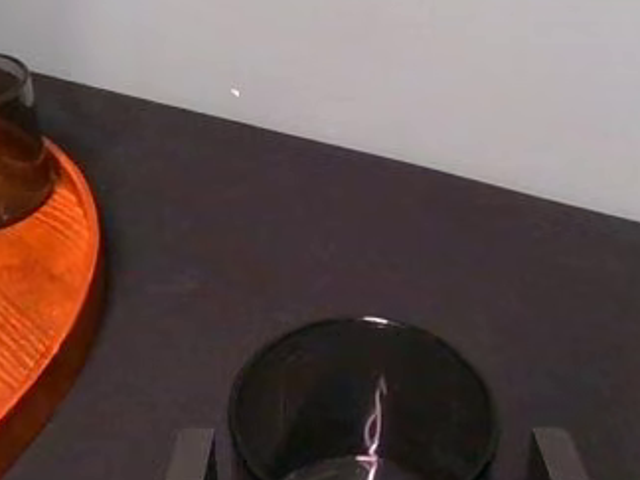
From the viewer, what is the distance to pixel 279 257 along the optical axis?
33.6 cm

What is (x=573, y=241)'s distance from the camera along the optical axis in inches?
13.63

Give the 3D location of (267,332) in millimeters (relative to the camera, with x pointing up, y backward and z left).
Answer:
(-35, -296, 20)

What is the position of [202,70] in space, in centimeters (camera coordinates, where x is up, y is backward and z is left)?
(9.8, -44.7, 6.7)

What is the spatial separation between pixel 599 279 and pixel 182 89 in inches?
10.37

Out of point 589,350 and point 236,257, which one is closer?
point 589,350

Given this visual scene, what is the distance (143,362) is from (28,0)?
0.984ft

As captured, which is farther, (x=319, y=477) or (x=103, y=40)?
(x=103, y=40)

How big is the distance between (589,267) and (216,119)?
0.224m

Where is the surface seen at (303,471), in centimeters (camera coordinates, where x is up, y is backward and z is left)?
(-7.0, -23.6, 0.5)

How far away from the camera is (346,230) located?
1.159 ft

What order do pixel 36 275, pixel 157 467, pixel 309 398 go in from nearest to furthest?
1. pixel 309 398
2. pixel 157 467
3. pixel 36 275

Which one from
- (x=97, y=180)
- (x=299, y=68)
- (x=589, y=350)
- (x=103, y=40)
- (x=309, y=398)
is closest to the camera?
(x=309, y=398)

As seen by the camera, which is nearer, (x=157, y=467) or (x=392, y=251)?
(x=157, y=467)

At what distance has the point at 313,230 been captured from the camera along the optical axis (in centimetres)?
35.3

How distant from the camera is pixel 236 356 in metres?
0.286

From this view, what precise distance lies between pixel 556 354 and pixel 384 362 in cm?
9.6

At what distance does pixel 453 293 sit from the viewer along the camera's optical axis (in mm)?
316

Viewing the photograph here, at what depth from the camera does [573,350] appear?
11.34 inches

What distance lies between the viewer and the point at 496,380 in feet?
0.908

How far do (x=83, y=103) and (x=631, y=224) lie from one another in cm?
31.2

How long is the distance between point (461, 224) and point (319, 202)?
0.068 meters

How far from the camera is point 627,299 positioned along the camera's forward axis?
31.3cm
